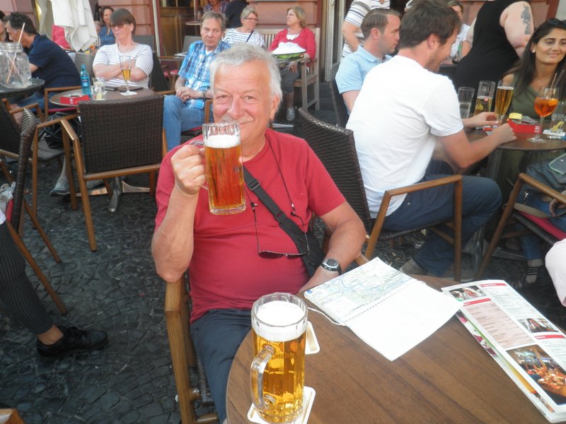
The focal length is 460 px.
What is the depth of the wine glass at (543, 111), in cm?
205.1
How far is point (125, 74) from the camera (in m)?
2.98
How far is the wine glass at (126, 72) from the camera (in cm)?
302.0
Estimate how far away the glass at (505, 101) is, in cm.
231.5
